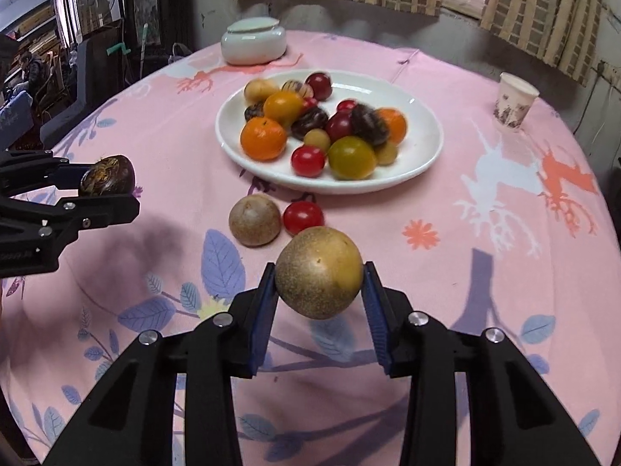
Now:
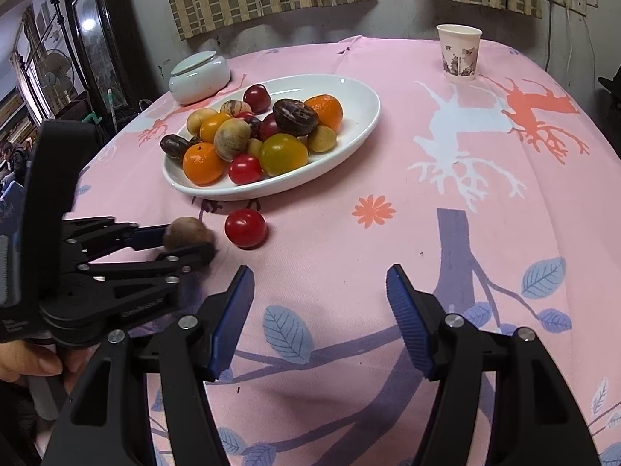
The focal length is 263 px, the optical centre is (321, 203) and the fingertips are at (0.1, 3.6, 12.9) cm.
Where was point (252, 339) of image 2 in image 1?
[298, 333]
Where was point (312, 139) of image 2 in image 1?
[380, 151]
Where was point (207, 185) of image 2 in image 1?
[262, 162]
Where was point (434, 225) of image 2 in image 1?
[467, 262]
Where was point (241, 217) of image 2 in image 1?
[303, 210]
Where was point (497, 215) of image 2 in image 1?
[516, 267]
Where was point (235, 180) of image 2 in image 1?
[296, 168]
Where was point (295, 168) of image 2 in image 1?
[361, 175]
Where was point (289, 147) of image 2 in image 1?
[361, 154]
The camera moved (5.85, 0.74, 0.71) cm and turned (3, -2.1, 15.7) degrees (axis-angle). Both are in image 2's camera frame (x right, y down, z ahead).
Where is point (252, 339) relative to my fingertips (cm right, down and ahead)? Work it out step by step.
In image 1: (298, 333)
Lens distortion: too large to triangulate
Estimated depth ~ 14.8 cm
Right of the camera ~ -4.5 cm
Down from the camera ~ 8.7 cm
Offset = (right, down, depth) - fingertips = (-4.5, 8.7, 14.8) - (0.1, 3.6, 12.9) = (-4.6, 5.1, 1.9) cm
Between the fingers? no
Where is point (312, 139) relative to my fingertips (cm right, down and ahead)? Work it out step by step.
In image 1: (380, 151)
Lens distortion: small
With the camera's turn undone = (380, 151) rotated by (-3, 2.1, -15.7) degrees = (375, 149)
Parallax in x = 375 - 312 = 63 px
Pixels from centre = 375 - 321 = 54 px
Depth = (focal length * move right - pixels from centre * move ahead) / parallax = (263 * 5.85 - 54 * 0.71) / 63 = (1538.55 - 38.34) / 63 = 1500.21 / 63 = 23.8 cm
Right of the camera = (x - centre x) * depth / focal length = (312 - 321) * 23.8 / 263 = -0.8 cm
Down from the camera = (y - centre y) * depth / focal length = (139 - 203) * 23.8 / 263 = -5.8 cm
Offset = (right, down, depth) - fingertips = (-0.8, -5.8, 23.8) - (0.1, 3.6, 12.9) = (-0.9, -9.4, 10.9) cm
Between the fingers? no
